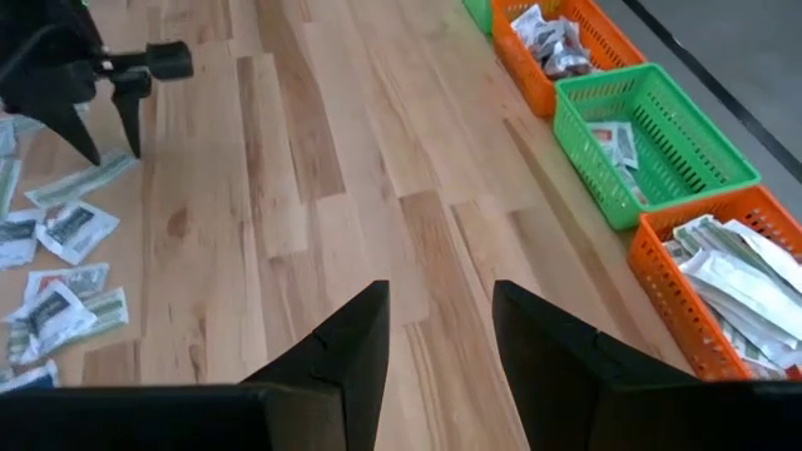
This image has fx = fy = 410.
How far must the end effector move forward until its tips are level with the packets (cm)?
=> 22
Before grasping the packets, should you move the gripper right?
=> No
